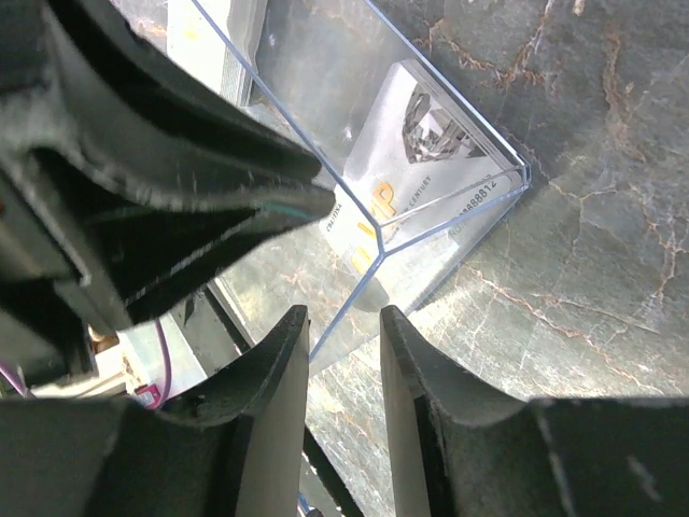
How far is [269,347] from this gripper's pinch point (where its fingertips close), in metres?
0.049

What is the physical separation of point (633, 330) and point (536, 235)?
1.45 inches

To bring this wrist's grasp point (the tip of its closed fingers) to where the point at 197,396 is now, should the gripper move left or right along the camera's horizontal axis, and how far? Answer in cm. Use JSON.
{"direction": "left", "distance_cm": 2.5}

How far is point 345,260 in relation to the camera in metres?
0.221

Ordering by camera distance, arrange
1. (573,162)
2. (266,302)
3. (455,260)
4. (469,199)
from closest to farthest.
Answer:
(573,162), (469,199), (455,260), (266,302)

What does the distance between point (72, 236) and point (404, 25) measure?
4.72 inches

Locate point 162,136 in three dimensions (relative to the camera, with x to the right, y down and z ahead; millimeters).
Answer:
(-38, -26, 98)

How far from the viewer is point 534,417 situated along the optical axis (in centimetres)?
3.4

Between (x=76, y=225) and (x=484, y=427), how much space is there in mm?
77

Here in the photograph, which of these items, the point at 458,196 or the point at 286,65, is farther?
the point at 286,65

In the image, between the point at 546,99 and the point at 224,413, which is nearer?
the point at 224,413

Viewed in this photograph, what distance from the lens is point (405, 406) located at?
8.2cm

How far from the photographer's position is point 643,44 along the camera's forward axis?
10.3 centimetres

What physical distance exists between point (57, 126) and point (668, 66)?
11.9 cm

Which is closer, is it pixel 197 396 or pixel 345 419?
pixel 197 396

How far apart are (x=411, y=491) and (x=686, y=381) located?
91mm

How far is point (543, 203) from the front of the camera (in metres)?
0.135

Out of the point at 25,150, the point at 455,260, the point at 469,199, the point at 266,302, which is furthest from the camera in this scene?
the point at 266,302

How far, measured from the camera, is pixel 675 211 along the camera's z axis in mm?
109

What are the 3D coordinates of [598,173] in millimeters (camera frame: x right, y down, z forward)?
(66, -22, 120)

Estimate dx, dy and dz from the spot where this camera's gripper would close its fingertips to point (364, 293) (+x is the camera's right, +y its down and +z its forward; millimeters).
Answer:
(9, -1, 70)

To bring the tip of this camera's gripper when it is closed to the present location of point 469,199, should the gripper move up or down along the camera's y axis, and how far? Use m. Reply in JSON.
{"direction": "up", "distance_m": 0.036}

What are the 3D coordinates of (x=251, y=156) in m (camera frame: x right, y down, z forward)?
(-0.029, -0.032, 0.146)

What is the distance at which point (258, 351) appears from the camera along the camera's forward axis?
3.97 inches

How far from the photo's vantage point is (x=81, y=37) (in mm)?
91

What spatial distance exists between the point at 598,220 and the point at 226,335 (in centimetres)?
33.1

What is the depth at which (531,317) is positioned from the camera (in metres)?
0.151
